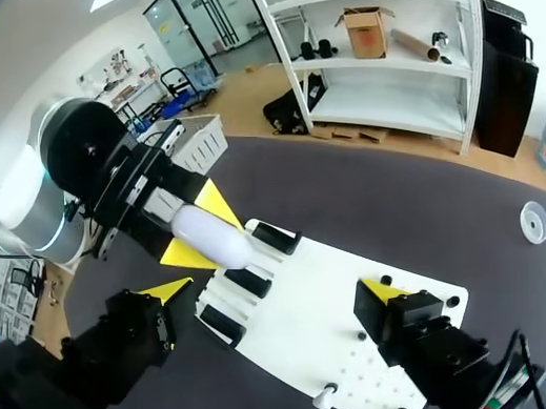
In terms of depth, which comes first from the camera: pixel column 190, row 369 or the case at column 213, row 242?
The case at column 213, row 242
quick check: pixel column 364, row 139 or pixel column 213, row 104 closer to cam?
Pixel column 364, row 139
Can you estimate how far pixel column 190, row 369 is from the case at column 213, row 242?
Roughly 22.3 centimeters
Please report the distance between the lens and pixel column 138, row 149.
Roughly 15.8 centimeters
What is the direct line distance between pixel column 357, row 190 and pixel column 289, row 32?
Roughly 327.6 centimeters
